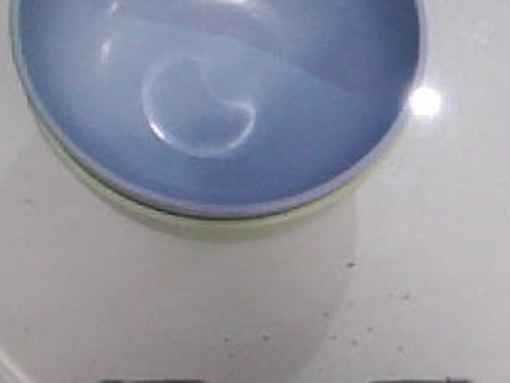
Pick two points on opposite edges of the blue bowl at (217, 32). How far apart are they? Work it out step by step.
Physical size ≈ 13.4 cm
Edges: (12, 34), (421, 34)
Size in the image = 421 − 12 = 409 px
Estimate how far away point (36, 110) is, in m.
0.298
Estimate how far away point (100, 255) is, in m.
0.354
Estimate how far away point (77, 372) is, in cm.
33.5
